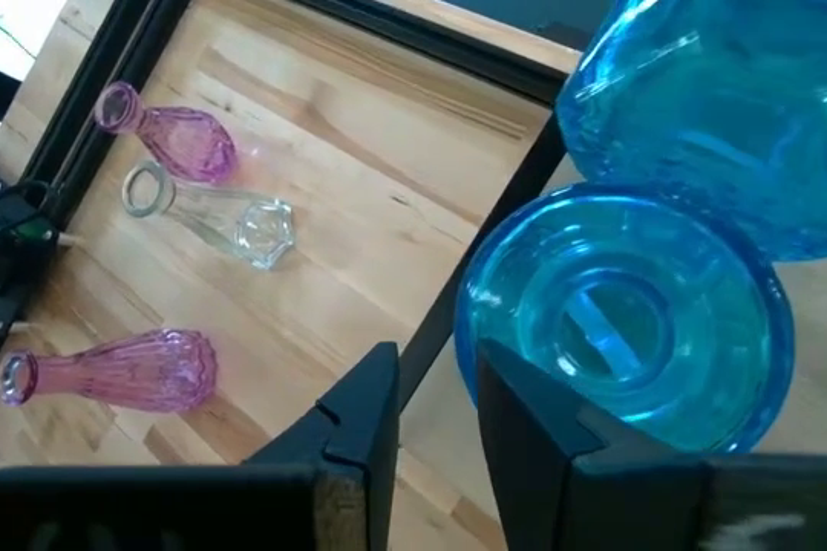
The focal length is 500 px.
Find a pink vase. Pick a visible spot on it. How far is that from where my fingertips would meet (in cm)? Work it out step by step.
Where the fingertips would meet: at (438, 360), depth ≈ 10.9 cm
Pink vase: at (150, 372), depth ≈ 37.3 cm
Ahead = object depth - fingertip depth = 37.3 - 10.9 = 26.4 cm
Right of the fingertips ≈ -19.1 cm
Down from the fingertips ≈ 5.5 cm
Total distance = sqrt(ahead^2 + right^2 + down^2) = sqrt(26.4^2 + (-19.1)^2 + 5.5^2) = 33.0 cm
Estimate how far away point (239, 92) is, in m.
0.454
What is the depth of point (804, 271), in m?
0.161
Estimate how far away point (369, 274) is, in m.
0.381
